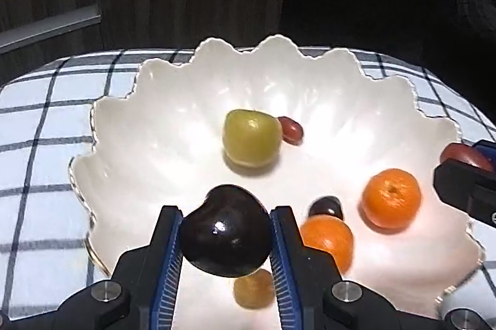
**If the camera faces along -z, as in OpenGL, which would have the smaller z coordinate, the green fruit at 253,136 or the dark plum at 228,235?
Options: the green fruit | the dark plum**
the green fruit

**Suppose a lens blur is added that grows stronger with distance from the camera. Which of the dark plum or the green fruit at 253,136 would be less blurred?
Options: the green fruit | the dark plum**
the dark plum

